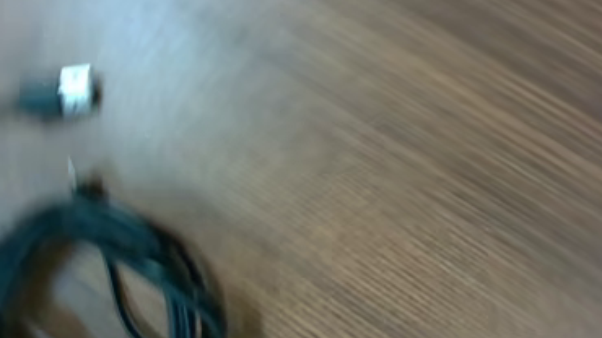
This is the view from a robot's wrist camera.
Operator: Find out if the point at (74, 12) is farther than 30 centimetres from the camera
(Y/N)
Robot: N.
Operator: please estimate depth for the point at (270, 160)
[centimeters]
Robot: 20
Operator: Is the point at (140, 151) less than 12 centimetres from the camera? (Y/N)
Robot: N.
Operator: Camera-to-point at (231, 277) range in centimeters?
Robot: 20
Operator: Distance of the point at (127, 121) from the lens in centimeters?
Robot: 21
Operator: From the camera, how far is the point at (357, 99) in centimeters?
Robot: 20
Operator: Where along the depth axis is the point at (218, 171), counting from the camera in centimeters?
Robot: 20
